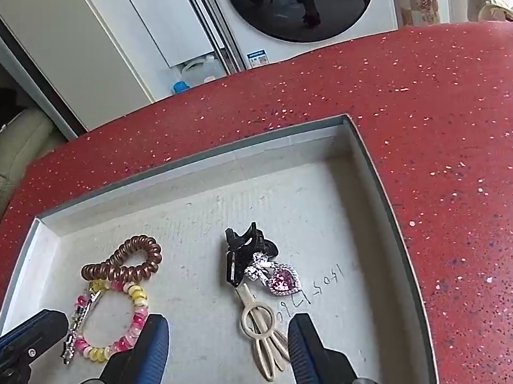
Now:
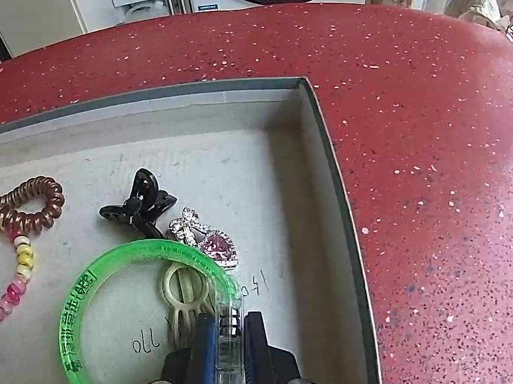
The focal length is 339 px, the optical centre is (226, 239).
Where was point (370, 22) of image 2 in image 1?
[395, 48]
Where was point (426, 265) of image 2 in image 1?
[464, 242]
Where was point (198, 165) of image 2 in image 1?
[279, 196]
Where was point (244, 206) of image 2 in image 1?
[318, 220]
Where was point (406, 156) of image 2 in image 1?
[439, 160]
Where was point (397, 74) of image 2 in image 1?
[424, 91]
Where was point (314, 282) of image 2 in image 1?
[376, 267]
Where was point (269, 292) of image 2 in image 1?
[344, 279]
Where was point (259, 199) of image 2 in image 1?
[329, 214]
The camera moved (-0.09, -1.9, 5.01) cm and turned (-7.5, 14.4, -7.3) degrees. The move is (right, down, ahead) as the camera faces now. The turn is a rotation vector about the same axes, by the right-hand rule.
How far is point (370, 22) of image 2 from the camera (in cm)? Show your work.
Match in image 1: (395, 48)
Lens distortion: too large to triangulate
Depth: about 25.2 cm
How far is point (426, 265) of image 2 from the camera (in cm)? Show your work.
Match in image 1: (464, 242)
Lens distortion: too large to triangulate
Depth: about 14.1 cm
